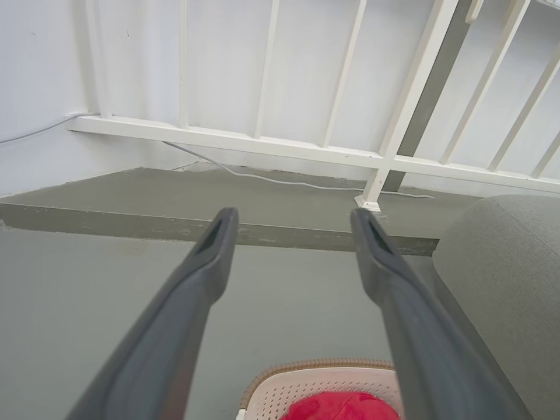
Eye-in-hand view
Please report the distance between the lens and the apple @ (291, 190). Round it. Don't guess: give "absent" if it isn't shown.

absent

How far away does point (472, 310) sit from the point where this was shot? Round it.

22 inches

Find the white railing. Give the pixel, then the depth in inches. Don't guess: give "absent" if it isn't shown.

(262, 142), 30 inches

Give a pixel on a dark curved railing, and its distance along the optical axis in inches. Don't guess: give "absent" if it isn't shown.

absent

